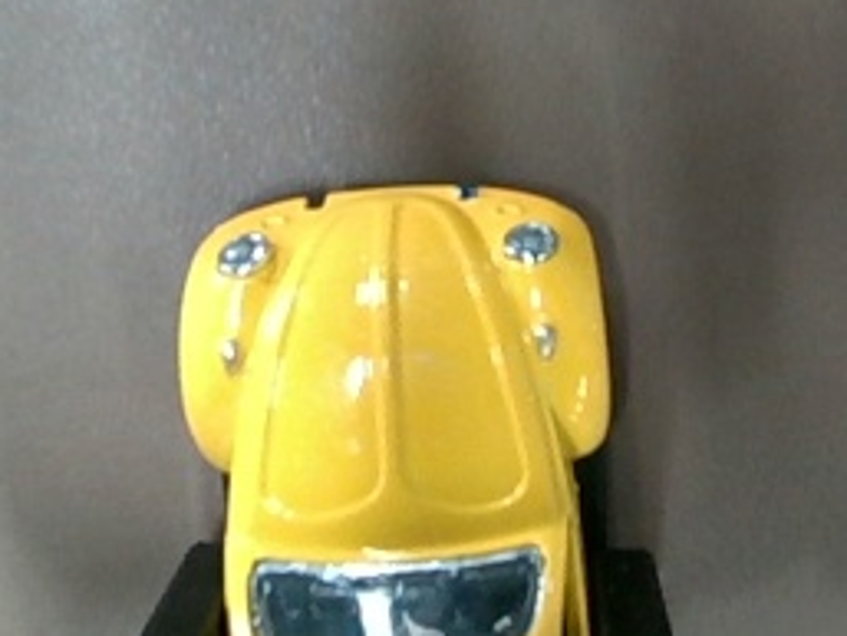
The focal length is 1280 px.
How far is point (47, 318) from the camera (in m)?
0.153
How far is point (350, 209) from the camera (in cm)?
13.6
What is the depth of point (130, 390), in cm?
15.5
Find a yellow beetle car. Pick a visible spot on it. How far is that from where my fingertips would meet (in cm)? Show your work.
Where the fingertips would meet: pixel (417, 615), depth ~ 16.4 cm
Yellow beetle car: pixel (397, 383), depth ~ 12.6 cm
Ahead = object depth - fingertip depth = 12.6 - 16.4 = -3.8 cm
Right of the fingertips ~ 0.0 cm
Down from the fingertips ~ -3.8 cm
Total distance = sqrt(ahead**2 + right**2 + down**2) = sqrt((-3.8)**2 + 0.0**2 + (-3.8)**2) = 5.4 cm
